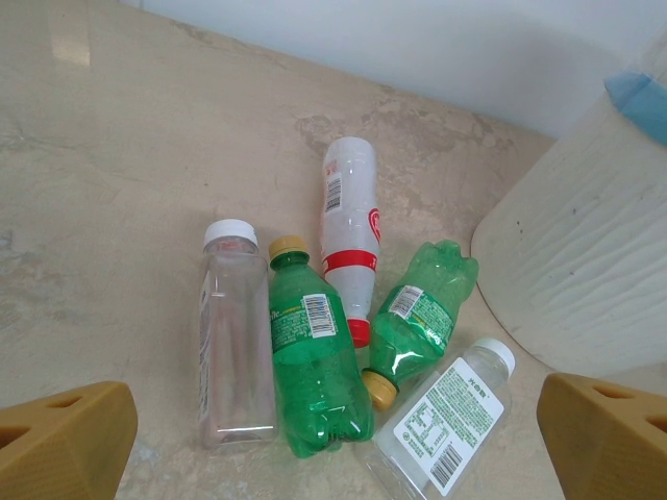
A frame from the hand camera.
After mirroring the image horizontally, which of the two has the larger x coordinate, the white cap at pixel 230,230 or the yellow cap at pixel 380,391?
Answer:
The white cap.
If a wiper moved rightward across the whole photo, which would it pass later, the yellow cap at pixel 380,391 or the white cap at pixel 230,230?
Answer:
The yellow cap.
